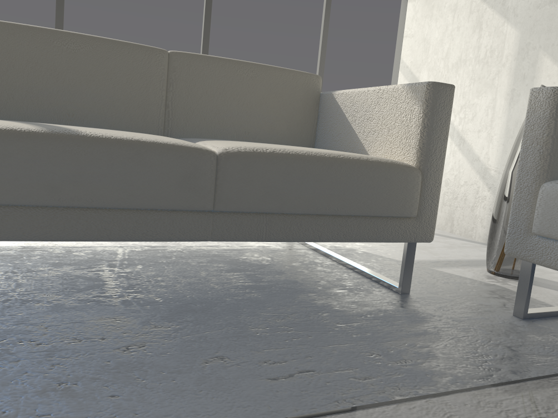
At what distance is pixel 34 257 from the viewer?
4.58ft

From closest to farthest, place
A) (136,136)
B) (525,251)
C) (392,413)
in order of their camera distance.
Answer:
(392,413) → (136,136) → (525,251)

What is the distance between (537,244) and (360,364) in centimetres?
61

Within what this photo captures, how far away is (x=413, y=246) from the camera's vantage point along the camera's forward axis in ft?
4.52

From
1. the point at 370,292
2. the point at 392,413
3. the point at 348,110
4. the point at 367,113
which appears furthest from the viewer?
the point at 348,110

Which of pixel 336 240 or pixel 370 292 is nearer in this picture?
pixel 336 240

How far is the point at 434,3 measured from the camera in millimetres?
2775

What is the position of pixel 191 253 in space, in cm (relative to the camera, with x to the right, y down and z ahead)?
(-29, 15, 162)

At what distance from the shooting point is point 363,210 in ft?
4.11

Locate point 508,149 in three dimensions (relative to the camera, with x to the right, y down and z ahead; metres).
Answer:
(1.07, -0.28, 2.30)

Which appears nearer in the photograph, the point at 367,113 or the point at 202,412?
the point at 202,412

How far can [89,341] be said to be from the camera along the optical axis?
0.90 metres

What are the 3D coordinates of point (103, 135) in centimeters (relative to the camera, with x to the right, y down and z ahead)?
(-35, -15, 99)

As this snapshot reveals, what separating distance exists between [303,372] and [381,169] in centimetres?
60

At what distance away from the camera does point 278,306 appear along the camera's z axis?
46.6 inches

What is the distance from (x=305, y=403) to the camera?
0.76 meters

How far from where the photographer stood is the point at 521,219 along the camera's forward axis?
4.14 ft

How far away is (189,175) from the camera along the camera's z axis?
105 cm

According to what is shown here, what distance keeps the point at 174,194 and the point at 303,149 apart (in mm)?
355

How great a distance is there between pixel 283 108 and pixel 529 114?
82 centimetres

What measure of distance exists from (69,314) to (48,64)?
0.81 meters

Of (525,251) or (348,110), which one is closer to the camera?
(525,251)

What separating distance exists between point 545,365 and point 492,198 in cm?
151
